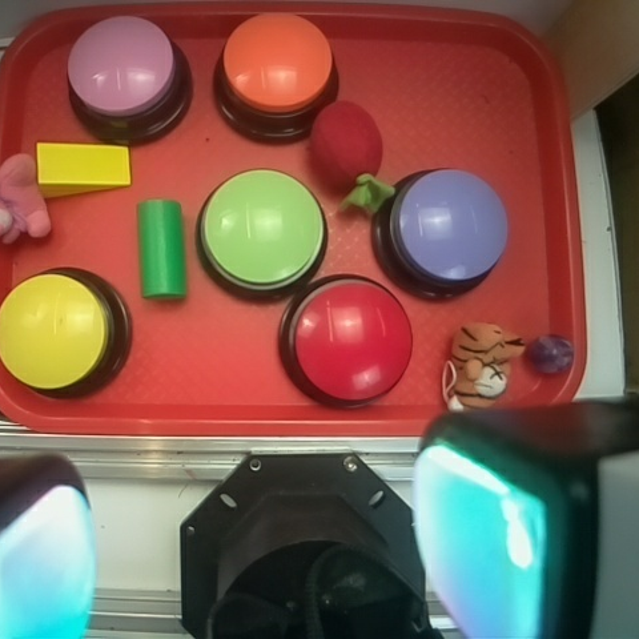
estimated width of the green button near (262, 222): 3.0 inches.
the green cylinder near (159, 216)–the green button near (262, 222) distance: 2.7 inches.
